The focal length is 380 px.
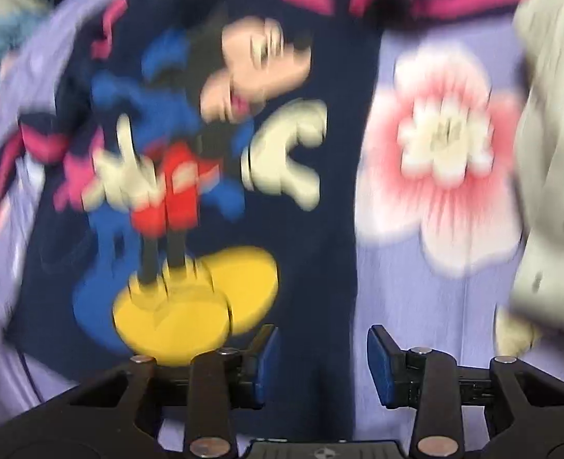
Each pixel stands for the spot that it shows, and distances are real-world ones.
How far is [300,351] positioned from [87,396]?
162mm

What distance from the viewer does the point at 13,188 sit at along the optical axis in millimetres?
436

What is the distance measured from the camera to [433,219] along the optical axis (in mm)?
213

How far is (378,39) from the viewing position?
26.7cm

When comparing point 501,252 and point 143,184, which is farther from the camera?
point 143,184

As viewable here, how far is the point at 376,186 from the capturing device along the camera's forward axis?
233 millimetres

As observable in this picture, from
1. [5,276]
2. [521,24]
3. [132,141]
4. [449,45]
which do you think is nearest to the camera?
[521,24]

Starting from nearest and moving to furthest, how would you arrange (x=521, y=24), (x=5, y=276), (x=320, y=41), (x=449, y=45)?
(x=521, y=24), (x=449, y=45), (x=320, y=41), (x=5, y=276)

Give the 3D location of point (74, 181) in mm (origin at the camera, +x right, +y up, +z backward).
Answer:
(-217, 50, -360)

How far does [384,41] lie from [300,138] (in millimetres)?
104

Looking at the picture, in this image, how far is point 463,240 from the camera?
0.20m

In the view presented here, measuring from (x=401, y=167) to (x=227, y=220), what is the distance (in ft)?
0.40

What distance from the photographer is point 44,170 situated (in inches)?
15.55

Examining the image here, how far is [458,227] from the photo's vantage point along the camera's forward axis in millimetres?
206

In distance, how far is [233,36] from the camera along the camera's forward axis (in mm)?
323

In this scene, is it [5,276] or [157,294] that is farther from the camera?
[5,276]

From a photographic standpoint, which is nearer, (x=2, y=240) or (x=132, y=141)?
(x=132, y=141)

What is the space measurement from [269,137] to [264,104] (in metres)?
0.03

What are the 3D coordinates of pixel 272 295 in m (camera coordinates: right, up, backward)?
(-0.006, -0.041, -0.239)

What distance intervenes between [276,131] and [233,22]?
14.1 cm

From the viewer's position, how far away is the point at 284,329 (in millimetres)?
229

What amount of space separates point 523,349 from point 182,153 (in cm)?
28.0

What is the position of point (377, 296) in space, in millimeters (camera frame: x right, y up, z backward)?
(54, -38, -213)
